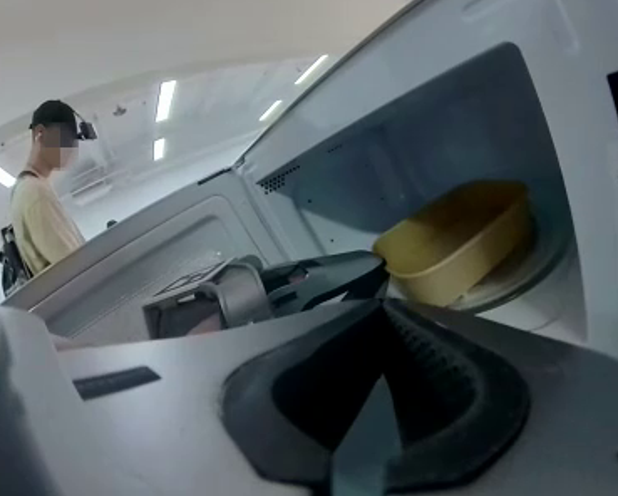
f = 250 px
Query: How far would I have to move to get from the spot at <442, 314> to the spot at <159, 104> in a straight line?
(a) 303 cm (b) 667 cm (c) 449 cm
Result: (c)
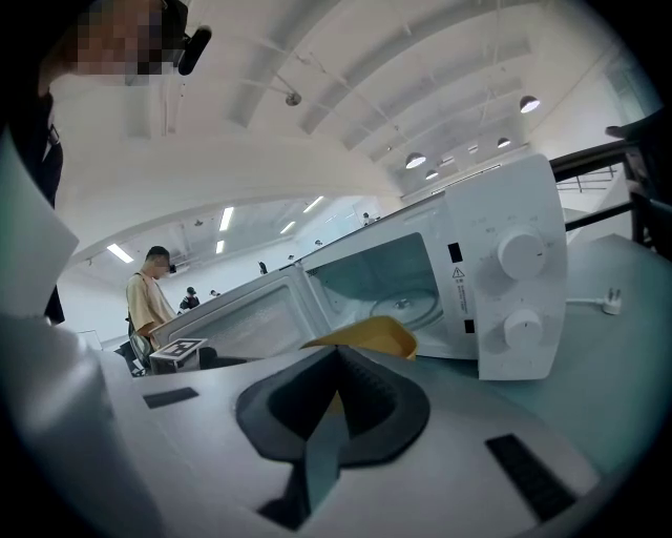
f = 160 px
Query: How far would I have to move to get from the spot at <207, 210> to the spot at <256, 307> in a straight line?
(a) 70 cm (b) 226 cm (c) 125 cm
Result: (b)
